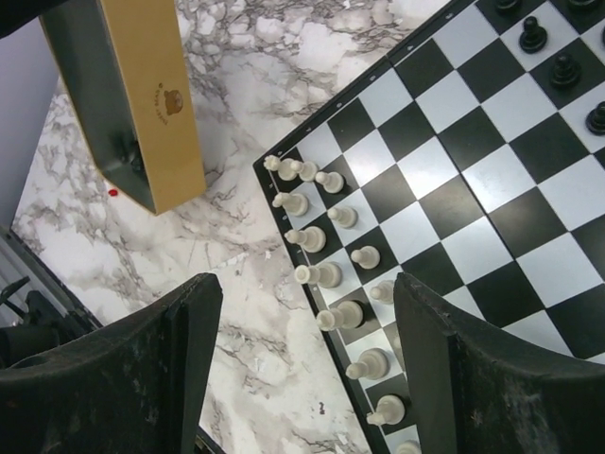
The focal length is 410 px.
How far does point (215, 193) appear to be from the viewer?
405 millimetres

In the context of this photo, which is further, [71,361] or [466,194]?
[466,194]

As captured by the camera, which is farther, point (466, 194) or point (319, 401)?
point (319, 401)

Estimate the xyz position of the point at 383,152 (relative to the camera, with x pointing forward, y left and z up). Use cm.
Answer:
(29.1, -5.8, 5.3)

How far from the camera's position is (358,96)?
0.31 meters

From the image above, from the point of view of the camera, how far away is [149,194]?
0.37 meters

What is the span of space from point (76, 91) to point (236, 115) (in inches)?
5.74

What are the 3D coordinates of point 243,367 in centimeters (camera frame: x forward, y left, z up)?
(36.2, 5.2, -12.4)

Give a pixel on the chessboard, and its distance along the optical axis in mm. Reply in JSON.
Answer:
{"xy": [522, 218], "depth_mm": 235}

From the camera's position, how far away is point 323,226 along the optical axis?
312mm

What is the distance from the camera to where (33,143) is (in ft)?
2.24

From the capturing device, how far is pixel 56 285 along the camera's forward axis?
1.819ft

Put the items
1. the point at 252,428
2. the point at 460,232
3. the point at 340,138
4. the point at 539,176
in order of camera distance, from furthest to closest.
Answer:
the point at 252,428
the point at 340,138
the point at 460,232
the point at 539,176

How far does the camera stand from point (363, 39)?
32.9cm

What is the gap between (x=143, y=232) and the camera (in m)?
0.46

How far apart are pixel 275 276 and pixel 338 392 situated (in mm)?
107

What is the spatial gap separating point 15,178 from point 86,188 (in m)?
0.24

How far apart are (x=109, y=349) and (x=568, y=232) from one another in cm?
23.4
